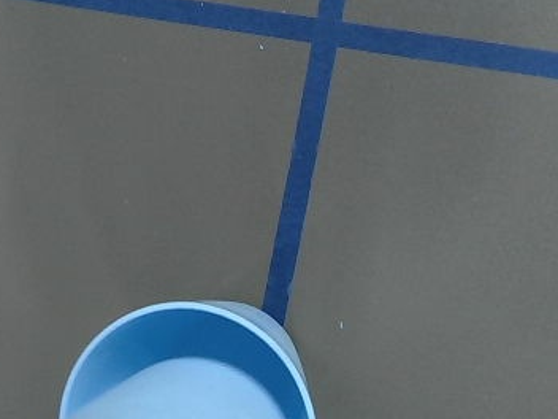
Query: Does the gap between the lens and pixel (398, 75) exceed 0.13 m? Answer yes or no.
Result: Yes.
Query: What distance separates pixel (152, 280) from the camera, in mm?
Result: Depth: 297 mm.
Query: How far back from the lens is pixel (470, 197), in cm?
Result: It's roughly 28.5 cm from the lens.
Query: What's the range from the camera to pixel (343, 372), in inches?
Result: Roughly 11.4 in.
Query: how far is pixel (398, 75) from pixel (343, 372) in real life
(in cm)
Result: It's about 11.8 cm.
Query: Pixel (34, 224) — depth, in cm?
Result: 30.1 cm or so.
